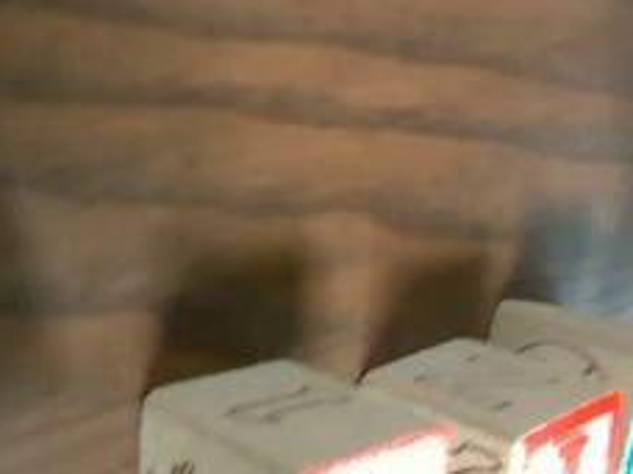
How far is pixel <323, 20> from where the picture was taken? 5.4 in
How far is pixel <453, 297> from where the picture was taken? 6.9 in
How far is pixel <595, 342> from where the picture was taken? 6.8 in
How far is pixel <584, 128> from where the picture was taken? 7.8 in
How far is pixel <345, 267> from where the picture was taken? 6.0 in
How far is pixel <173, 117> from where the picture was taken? 4.7 in
